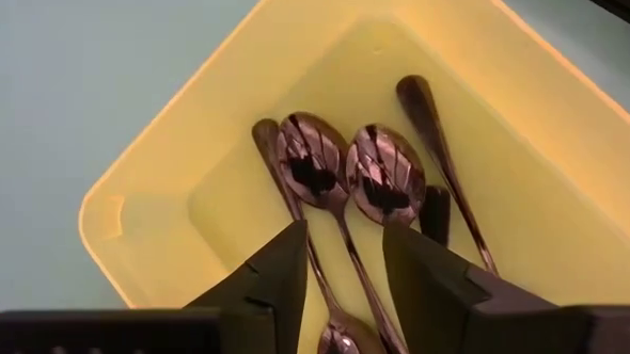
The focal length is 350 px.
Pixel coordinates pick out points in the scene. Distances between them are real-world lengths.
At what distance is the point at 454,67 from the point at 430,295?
14.0 cm

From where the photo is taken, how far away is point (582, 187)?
0.16 metres

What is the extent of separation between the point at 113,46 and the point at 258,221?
6.19 inches

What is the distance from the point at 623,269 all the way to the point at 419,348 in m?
0.14

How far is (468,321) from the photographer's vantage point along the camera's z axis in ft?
0.20

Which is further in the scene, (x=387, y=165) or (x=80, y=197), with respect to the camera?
(x=80, y=197)

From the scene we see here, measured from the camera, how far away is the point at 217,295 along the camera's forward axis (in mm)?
62

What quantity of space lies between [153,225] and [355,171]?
4.51 inches

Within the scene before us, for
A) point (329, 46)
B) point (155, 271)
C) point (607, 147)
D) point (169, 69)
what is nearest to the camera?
point (607, 147)

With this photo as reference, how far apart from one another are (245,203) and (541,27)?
183 mm

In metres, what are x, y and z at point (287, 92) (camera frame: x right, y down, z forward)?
(-0.016, -0.049, 0.201)

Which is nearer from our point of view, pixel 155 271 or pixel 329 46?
pixel 155 271

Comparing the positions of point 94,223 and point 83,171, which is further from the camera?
point 83,171

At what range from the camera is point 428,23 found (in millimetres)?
175

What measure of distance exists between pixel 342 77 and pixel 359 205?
0.07 m

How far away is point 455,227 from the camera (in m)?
0.18

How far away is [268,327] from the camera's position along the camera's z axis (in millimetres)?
54

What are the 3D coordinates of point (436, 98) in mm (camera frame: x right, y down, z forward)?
(64, -41, 182)

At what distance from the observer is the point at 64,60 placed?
246mm

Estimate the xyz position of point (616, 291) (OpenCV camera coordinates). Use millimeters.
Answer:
(141, 54, 158)

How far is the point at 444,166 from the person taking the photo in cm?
17.7

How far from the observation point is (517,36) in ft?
0.41

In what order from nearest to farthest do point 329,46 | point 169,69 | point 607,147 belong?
point 607,147
point 329,46
point 169,69
